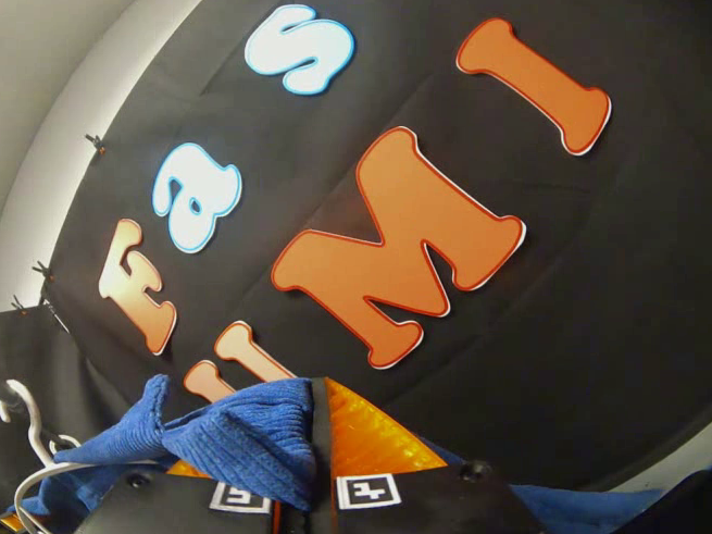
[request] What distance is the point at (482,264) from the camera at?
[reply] 55.1 cm
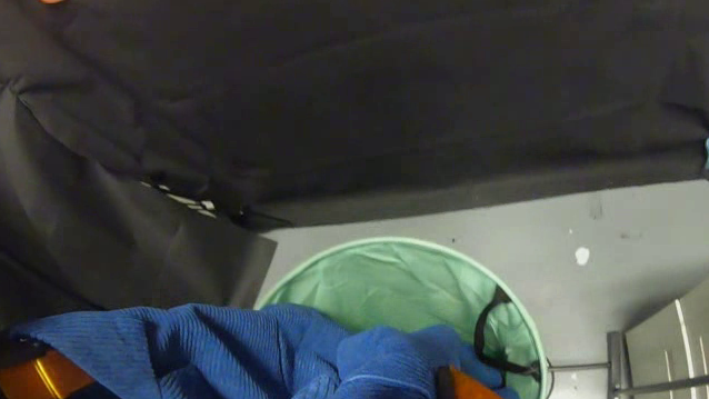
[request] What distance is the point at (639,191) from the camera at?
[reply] 81.3 cm
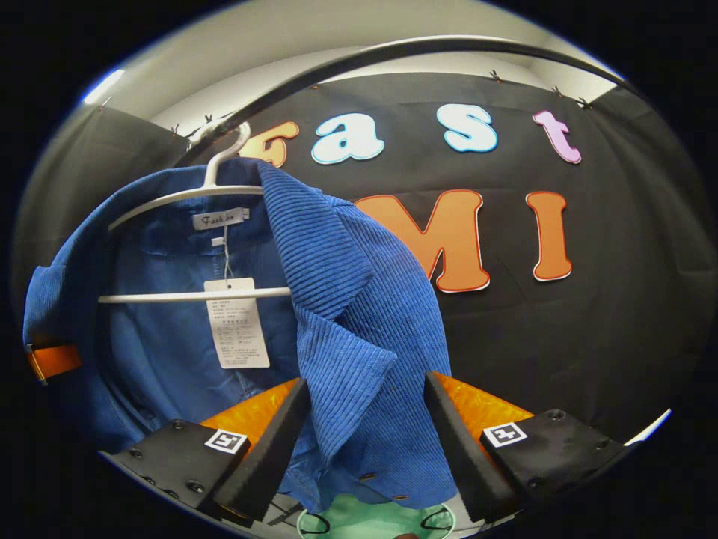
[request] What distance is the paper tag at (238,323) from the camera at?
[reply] 18.9 cm
